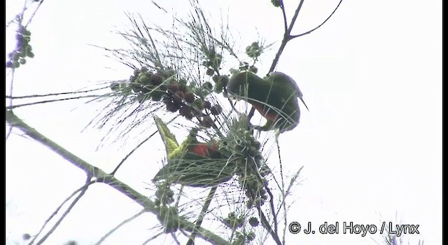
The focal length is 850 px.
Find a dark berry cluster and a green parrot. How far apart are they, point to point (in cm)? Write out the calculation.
Dark berry cluster: pixel (170, 94), depth ≈ 174.0 cm
Green parrot: pixel (192, 160), depth ≈ 175.5 cm
Gap across the image ≈ 14.4 cm
Depth gap = 175.5 − 174.0 = 1.5 cm
Total distance = √(gap across the image² + depth gap²) = √(14.4² + 1.5²) = 14.5 cm
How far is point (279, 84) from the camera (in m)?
1.848
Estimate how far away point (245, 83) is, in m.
1.786
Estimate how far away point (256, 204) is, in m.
1.721
